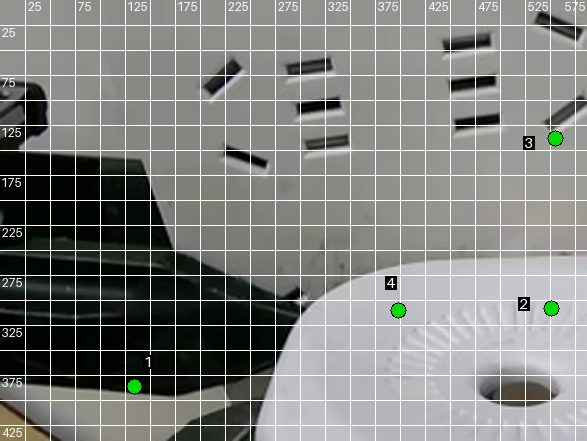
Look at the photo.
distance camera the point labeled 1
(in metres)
0.141

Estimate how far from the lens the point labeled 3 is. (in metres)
0.119

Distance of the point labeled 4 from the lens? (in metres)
0.103

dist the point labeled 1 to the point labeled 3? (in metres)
0.078

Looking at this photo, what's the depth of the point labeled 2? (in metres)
0.099

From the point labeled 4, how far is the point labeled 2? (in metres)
0.019

